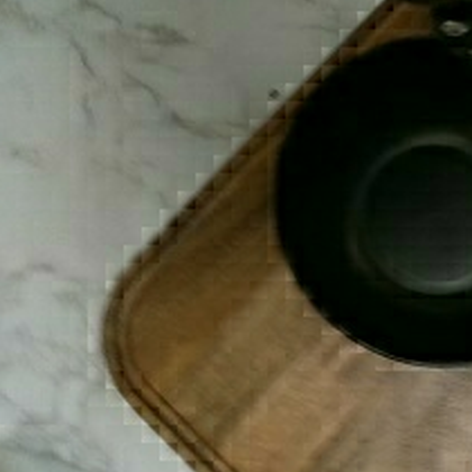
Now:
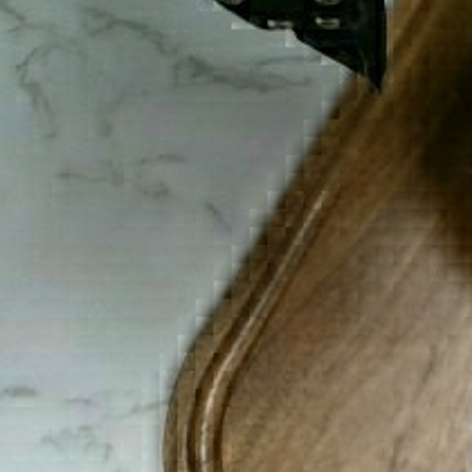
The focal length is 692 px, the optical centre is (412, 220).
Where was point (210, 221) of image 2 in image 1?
[161, 201]
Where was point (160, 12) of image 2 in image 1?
[164, 82]
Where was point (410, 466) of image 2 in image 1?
[222, 350]
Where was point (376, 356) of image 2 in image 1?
[220, 290]
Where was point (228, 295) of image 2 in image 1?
[154, 242]
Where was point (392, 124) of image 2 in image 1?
[264, 171]
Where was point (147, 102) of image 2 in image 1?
[145, 130]
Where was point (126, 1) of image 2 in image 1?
[148, 73]
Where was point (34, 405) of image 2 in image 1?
[52, 275]
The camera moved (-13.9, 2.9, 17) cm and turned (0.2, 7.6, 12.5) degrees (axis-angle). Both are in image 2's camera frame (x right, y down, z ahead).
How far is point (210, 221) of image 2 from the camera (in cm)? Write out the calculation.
In image 1: (161, 201)
Lens distortion: small
Without the rotation = (161, 201) rotated by (-0.2, -7.6, -12.5) degrees = (54, 271)
Parallax in x = 54 - 210 = -156 px
Pixels from centre = 54 - 412 = -358 px
Depth = (focal length * move right - pixels from centre * move ahead) / parallax = (692 * (-13.9) - (-358) * 17) / (-156) = (-9618.8 - (-6086)) / (-156) = -3532.8 / (-156) = 22.6 cm
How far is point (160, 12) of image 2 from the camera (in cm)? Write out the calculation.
In image 1: (164, 82)
Lens distortion: small
Without the rotation = (164, 82) rotated by (-0.2, -7.6, -12.5) degrees = (29, 147)
Parallax in y = 147 - 12 = 135 px
Pixels from centre = 147 - 220 = -73 px
Depth = (focal length * move down - pixels from centre * move ahead) / parallax = (692 * 2.9 - (-73) * 17) / 135 = (2006.8 - (-1241)) / 135 = 3247.8 / 135 = 24.1 cm
